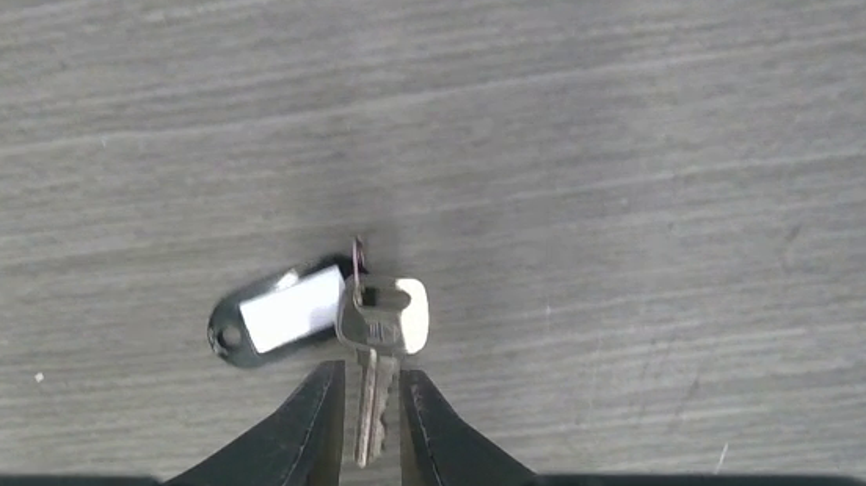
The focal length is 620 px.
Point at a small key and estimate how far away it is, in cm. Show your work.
Location: (382, 323)
Endpoints: (382, 278), (382, 442)
Span in pixels = 442 - 278 = 164 px
True span ~ 4.6 cm
Distance = focal length * true span / span in pixels = 620 * 4.6 / 164 = 17.4 cm
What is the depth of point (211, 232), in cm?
17.2
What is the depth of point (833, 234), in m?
0.162
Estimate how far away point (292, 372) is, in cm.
17.3
